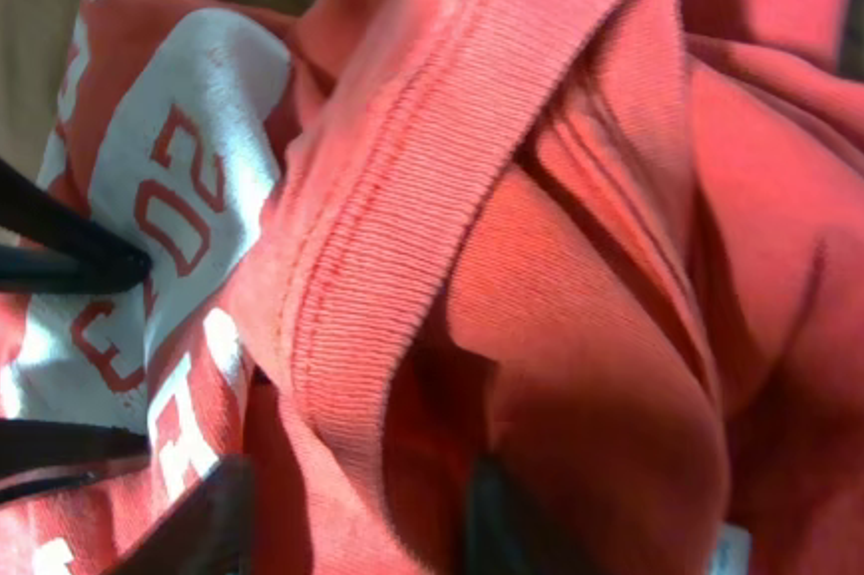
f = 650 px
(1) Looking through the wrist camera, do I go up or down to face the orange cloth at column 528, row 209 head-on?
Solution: Up
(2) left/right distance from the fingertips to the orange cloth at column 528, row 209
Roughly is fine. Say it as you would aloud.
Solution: Right one inch
